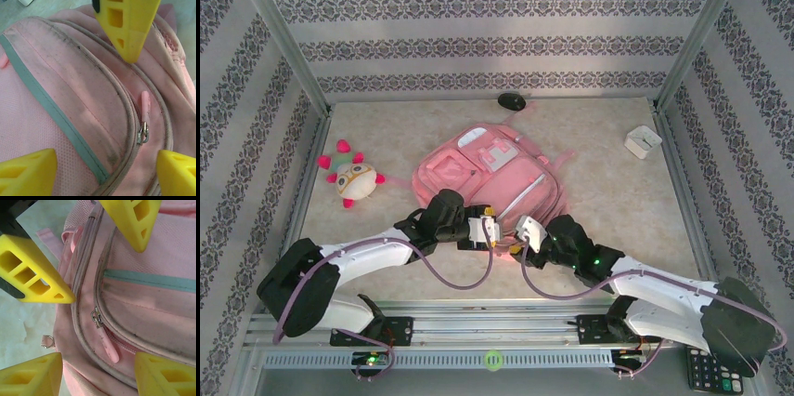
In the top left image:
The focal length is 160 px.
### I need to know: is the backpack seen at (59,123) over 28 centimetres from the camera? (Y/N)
N

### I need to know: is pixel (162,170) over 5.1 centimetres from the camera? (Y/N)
Y

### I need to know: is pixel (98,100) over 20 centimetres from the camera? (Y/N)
N

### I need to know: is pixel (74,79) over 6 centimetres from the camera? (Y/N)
Y

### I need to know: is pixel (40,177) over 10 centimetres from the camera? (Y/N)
N

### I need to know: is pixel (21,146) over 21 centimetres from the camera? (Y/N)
N

